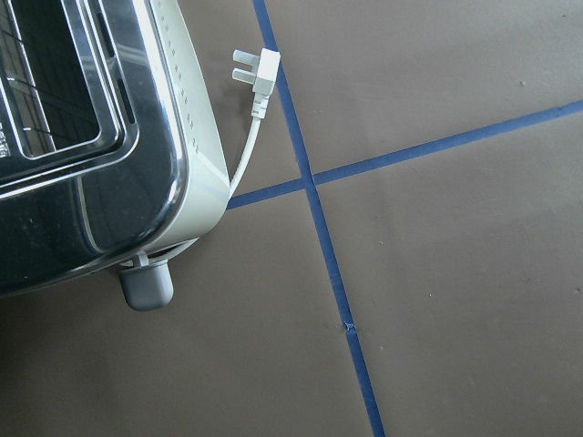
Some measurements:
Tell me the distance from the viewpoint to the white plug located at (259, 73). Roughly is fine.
33 cm
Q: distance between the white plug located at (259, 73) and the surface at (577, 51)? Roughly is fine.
28 cm
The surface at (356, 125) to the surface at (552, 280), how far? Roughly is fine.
22 cm
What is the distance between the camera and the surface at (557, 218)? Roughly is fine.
37 cm
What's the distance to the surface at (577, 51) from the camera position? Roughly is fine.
37 cm
